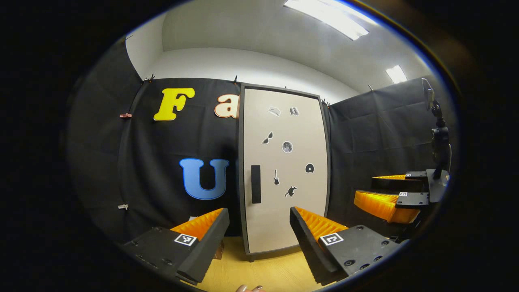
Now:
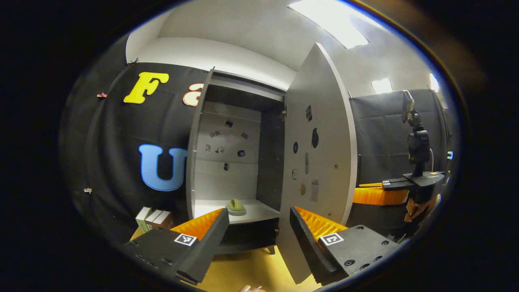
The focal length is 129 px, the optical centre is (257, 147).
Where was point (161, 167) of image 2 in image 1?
[203, 178]
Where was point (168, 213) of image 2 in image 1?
hidden
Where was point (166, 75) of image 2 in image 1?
[191, 90]
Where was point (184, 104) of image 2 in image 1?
[217, 116]
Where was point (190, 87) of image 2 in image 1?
[219, 99]
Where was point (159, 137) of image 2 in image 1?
[198, 150]
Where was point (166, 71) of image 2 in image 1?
[189, 85]
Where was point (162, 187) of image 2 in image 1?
[206, 196]
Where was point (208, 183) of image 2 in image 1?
hidden
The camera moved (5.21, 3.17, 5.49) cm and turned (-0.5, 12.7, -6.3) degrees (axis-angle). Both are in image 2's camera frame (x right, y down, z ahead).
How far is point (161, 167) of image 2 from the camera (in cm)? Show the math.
Same point in image 1: (203, 178)
Lens distortion: too large to triangulate
Depth by eye ≈ 61.5 cm
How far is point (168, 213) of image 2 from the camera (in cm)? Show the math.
Same point in image 1: hidden, so can't triangulate
Depth by eye ≈ 42.1 cm
